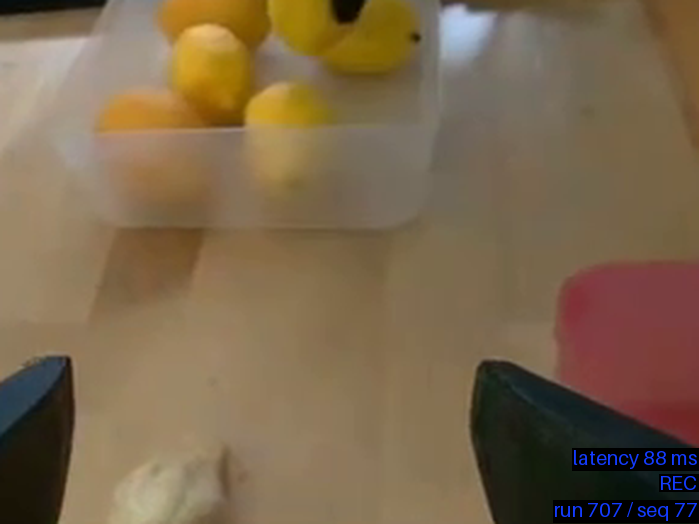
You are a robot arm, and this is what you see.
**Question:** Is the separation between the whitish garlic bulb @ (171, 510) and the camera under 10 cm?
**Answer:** No.

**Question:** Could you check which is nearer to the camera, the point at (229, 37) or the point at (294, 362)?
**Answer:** The point at (294, 362).

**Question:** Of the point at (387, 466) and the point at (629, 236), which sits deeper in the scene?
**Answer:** The point at (629, 236).

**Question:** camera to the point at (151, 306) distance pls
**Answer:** 36.2 cm.

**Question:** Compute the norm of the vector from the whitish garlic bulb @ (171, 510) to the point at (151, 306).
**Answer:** 13.1 cm.

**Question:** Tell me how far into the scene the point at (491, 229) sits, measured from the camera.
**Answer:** 38.5 cm.

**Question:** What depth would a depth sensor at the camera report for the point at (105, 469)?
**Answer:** 30.2 cm.

